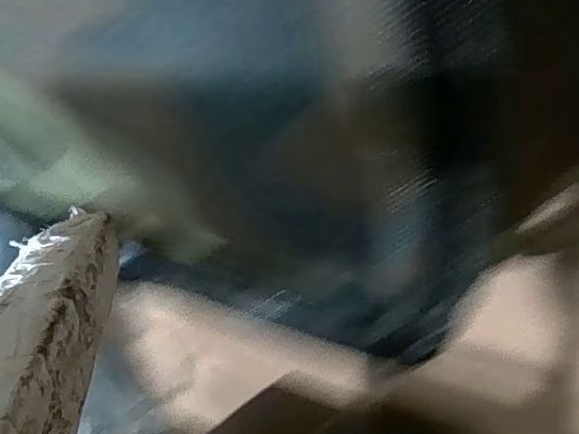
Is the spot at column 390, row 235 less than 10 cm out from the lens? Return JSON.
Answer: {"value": false}
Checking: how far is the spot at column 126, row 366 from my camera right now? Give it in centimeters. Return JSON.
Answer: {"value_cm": 74.7}
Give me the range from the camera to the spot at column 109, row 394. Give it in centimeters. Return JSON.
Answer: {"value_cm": 81.5}
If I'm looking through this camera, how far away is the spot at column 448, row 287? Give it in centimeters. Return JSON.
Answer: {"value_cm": 21.6}
